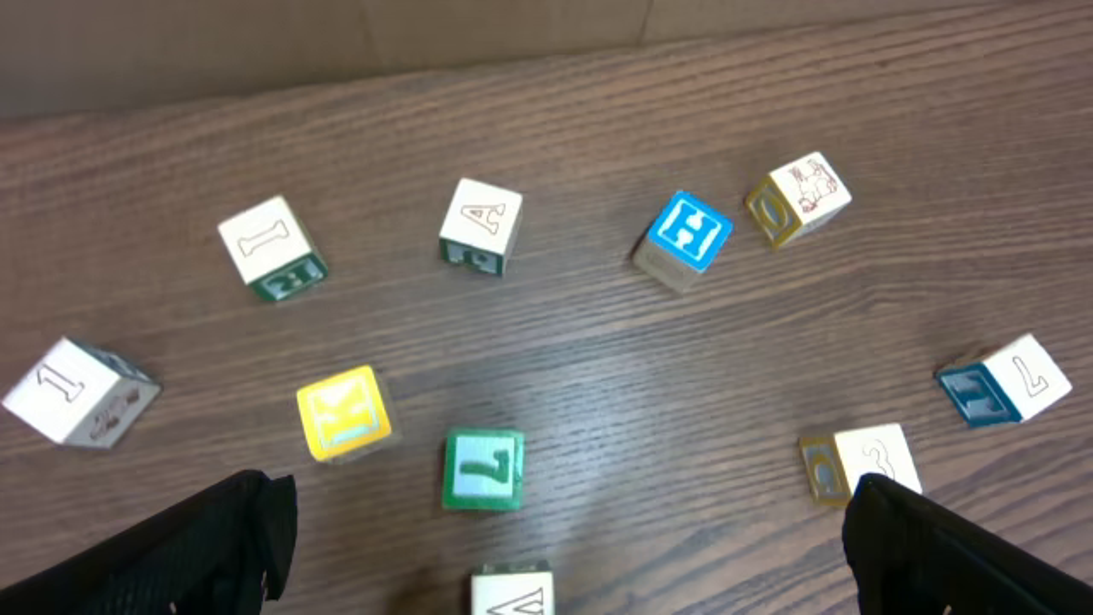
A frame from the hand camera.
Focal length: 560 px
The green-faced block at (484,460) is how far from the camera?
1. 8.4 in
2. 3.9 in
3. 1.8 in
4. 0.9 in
1
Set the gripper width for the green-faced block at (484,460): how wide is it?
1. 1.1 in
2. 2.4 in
1
